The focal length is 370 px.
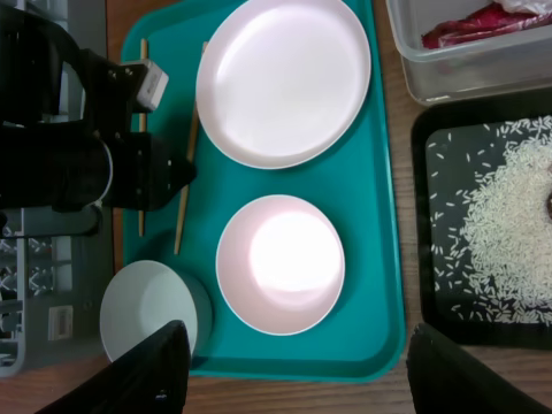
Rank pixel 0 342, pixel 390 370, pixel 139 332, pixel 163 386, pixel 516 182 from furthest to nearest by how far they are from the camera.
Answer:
pixel 0 342 > pixel 139 332 > pixel 390 370 > pixel 516 182 > pixel 163 386

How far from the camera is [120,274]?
15.41 inches

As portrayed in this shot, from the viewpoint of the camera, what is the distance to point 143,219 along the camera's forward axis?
1.448 feet

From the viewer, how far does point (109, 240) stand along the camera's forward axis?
46.0cm

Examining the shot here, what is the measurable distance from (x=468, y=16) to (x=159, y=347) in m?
0.345

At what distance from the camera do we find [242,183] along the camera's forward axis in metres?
0.397

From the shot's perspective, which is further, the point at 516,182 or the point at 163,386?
the point at 516,182

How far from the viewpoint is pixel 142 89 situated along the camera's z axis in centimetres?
32.3

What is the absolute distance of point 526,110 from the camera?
0.960 ft

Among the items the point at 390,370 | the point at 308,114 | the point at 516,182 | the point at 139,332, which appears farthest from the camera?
the point at 139,332

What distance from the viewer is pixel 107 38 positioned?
1.645ft

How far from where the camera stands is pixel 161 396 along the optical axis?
0.081 meters

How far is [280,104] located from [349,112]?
7.5 centimetres

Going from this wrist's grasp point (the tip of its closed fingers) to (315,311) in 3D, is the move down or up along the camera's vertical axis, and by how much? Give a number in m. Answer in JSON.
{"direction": "down", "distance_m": 0.058}

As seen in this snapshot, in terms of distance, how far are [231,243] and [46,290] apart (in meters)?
0.197

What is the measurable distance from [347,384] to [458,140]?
9.46 inches

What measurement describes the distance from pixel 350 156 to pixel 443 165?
8.4 centimetres

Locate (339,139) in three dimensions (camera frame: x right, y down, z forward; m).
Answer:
(0.062, -0.065, 0.358)

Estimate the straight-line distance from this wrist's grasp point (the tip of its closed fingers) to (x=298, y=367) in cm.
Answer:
28.3

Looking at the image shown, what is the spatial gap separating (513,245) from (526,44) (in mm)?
153

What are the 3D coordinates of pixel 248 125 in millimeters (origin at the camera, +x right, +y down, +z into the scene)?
(-28, -84, 391)

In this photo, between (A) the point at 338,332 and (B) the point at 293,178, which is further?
(B) the point at 293,178

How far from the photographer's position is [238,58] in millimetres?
402

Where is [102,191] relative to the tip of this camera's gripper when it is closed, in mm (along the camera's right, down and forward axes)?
(-138, -47, 200)

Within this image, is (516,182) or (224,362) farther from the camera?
(224,362)

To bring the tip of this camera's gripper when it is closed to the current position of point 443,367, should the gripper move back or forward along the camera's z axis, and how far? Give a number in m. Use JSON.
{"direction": "back", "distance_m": 0.024}

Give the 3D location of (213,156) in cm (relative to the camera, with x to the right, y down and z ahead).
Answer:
(-6.8, -5.5, 41.4)
